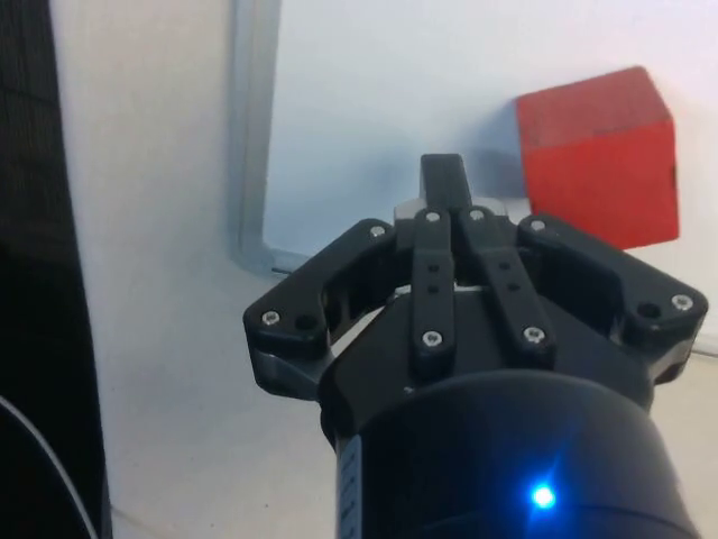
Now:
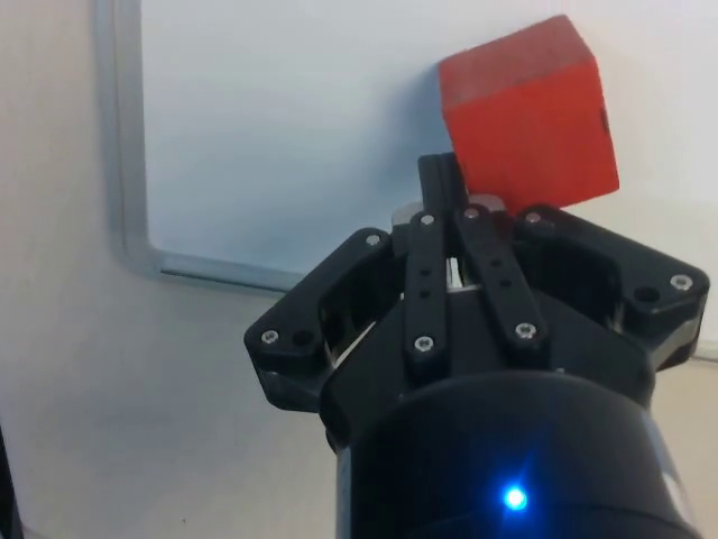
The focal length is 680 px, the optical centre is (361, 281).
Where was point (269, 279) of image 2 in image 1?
hidden
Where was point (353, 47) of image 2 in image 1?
[481, 64]
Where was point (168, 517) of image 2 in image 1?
[250, 498]
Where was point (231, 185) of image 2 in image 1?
[346, 191]
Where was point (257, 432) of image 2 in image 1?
hidden
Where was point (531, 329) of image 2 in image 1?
moved
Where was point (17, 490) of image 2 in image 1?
[110, 465]
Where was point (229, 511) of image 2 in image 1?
[309, 496]
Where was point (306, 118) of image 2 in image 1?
[427, 130]
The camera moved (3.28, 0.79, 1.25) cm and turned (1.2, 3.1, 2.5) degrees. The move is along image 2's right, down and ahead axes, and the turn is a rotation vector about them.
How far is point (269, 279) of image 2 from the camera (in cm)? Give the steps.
In image 1: hidden, so can't triangulate
Estimated depth ≈ 33.5 cm
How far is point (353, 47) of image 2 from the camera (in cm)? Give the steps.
In image 1: (481, 64)
Lens distortion: small
Without the rotation = (481, 64) rotated by (-1.2, -3.1, -2.5) degrees = (434, 77)
Parallax in x = 434 - 353 = 81 px
Pixels from centre = 434 - 361 = 73 px
Depth = (focal length · move right - pixels from centre · move ahead) / parallax = (680 · 3.28 - 73 · 1.25) / 81 = (2230.4 - 91.25) / 81 = 2139.15 / 81 = 26.4 cm
